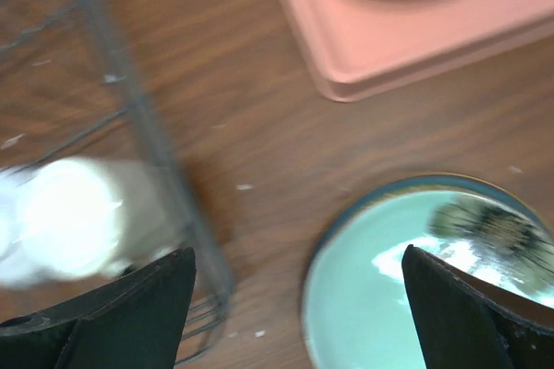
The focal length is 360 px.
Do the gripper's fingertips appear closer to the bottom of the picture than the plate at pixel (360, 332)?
no

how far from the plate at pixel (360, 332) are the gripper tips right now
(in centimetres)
16.7

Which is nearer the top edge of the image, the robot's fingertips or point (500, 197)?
point (500, 197)

